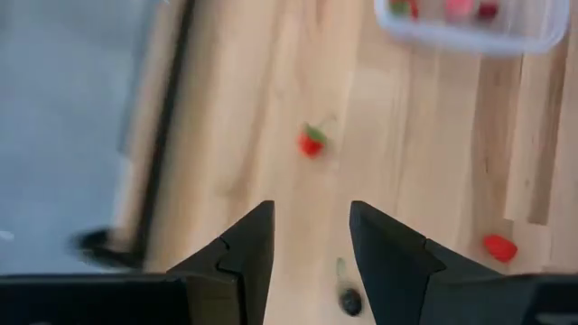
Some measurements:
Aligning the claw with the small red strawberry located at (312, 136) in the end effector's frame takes 0.011 m right and 0.021 m down.
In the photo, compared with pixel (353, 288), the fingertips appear higher.
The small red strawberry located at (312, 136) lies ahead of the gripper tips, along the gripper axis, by 0.203 m.
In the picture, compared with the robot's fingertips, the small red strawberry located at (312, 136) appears higher.
